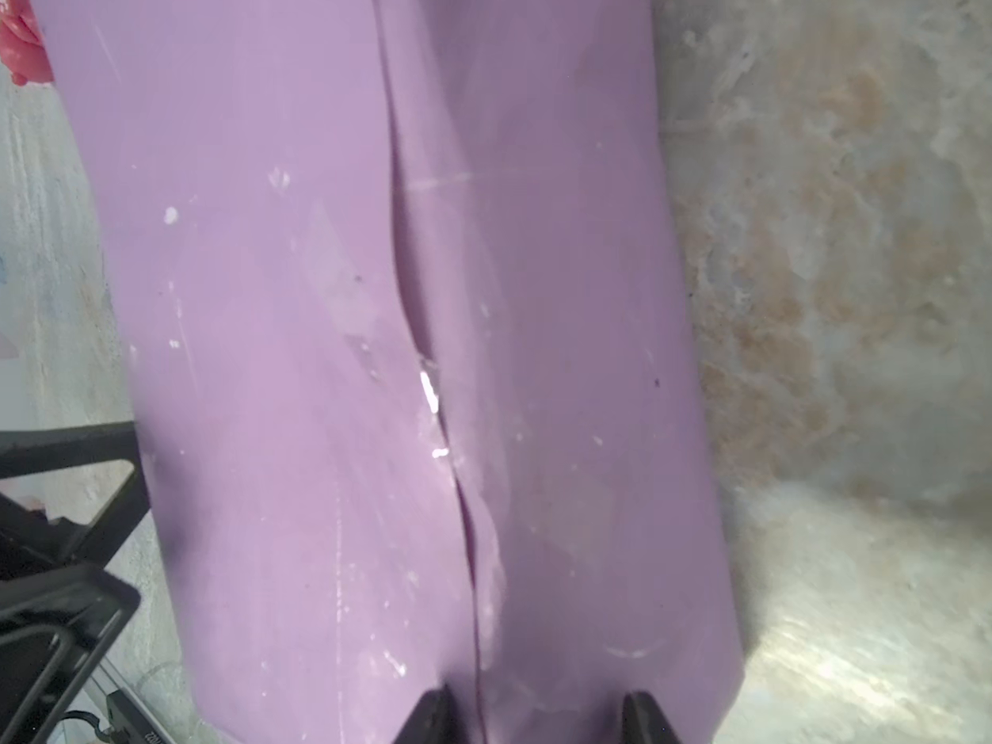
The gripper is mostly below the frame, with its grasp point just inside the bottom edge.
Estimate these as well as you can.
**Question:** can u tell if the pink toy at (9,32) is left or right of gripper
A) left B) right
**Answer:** A)

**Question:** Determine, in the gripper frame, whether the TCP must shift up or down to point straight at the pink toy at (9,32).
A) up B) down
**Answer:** A)

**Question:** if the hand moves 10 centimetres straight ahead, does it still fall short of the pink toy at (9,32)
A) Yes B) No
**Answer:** A)

